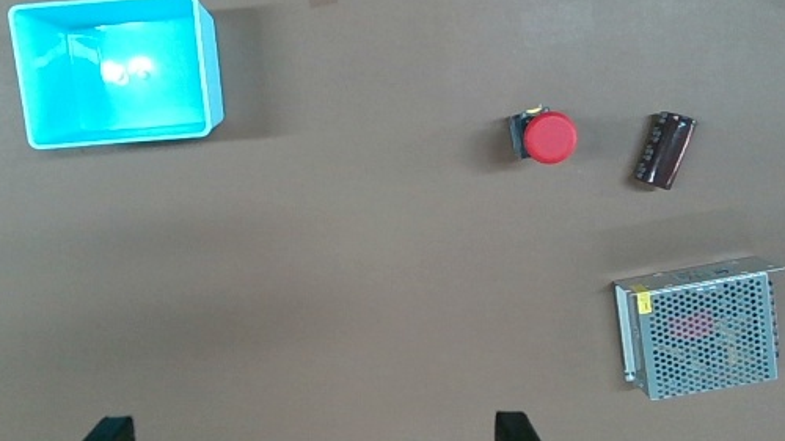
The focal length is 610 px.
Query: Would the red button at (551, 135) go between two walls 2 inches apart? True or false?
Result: True
